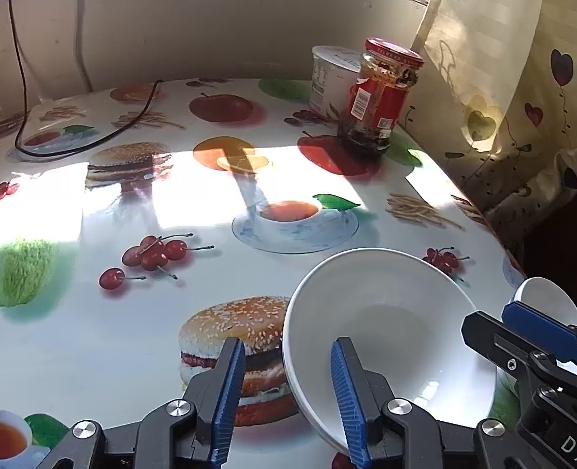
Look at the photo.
> How far is the white tub at (331,79) located from the surface at (110,150), in cm? Leave out the unit.
26.8
> Give the depth of the white tub at (331,79) relative to the camera. Measure in cm. Leave out the unit.
36.0
> What's the distance from my viewpoint to the surface at (77,206), in cm? Leave out the unit.
23.0
> Find the real distance, not the image one, between the surface at (387,433) and the surface at (197,288). Measure in cm. Leave out the unit.
16.5
> Seen from the camera, which is farther off, the surface at (387,433) or the surface at (30,328)?
surface at (30,328)
> Which one is deeper in the image, the surface at (197,288) or the surface at (110,150)?
surface at (110,150)
> Is the surface at (58,126) nearer than 80 centimeters to the camera or not? Reply YES or NO.
YES
> In this picture, how far from the camera is the surface at (516,358), in cm? Leave out the unit.
10.1
